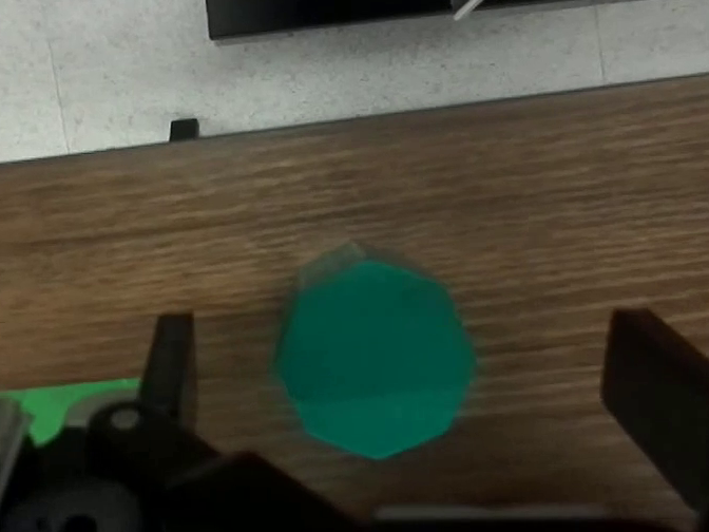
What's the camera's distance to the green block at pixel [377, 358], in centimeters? Its depth is about 14.7 cm.
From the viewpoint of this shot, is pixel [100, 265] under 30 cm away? yes
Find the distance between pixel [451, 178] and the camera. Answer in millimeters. About 194 mm from the camera.
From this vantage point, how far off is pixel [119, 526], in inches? About 4.5 in.
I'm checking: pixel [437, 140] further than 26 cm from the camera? no
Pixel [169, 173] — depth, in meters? I'd estimate 0.190 m.
